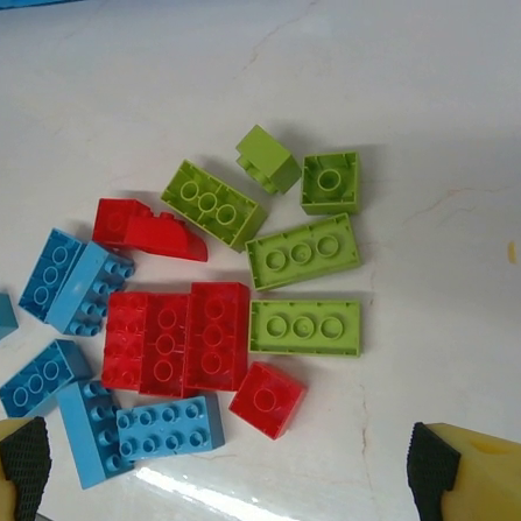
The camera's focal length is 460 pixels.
Input: If the robot's leftward approach in the camera view was meant to end in line with the lime green brick at column 301, row 326, which error did it make, overshot or stopped short?
Output: overshot
Input: Splitting the picture with one vertical line so the small blue brick at column 27, row 395 and the lime green brick at column 301, row 326 land on different sides, which side gets the lime green brick at column 301, row 326: right or left?
Output: right
